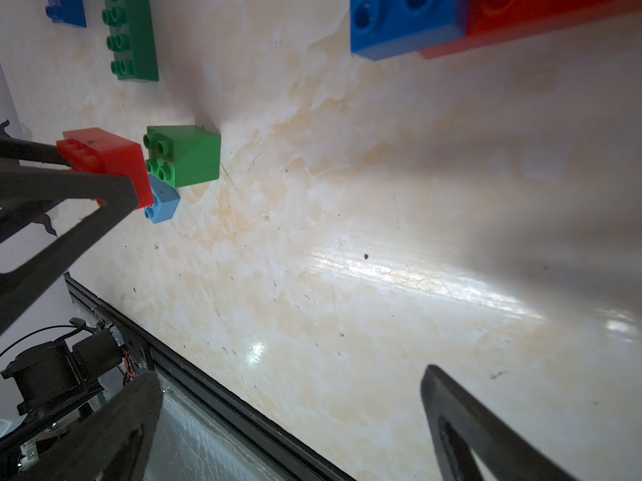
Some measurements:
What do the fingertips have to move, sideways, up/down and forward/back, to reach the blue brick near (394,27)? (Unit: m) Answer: right: 0.03 metres; up: 0.10 metres; forward: 0.04 metres
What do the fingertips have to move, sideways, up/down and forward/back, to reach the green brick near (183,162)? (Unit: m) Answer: left: 0.07 metres; up: 0.05 metres; forward: 0.12 metres
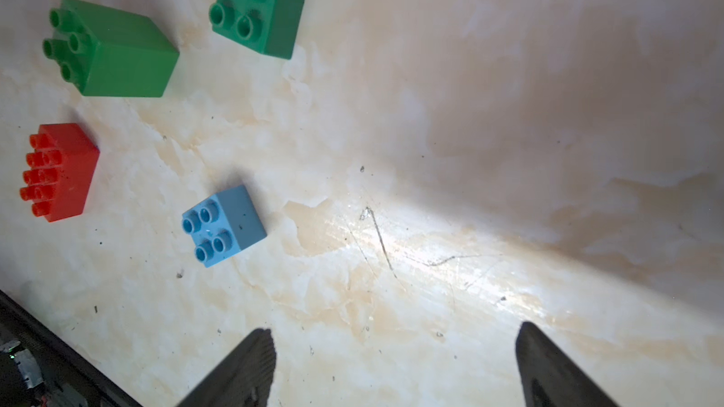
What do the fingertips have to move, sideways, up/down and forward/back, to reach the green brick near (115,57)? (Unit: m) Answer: left: 0.14 metres; up: 0.07 metres; forward: 0.10 metres
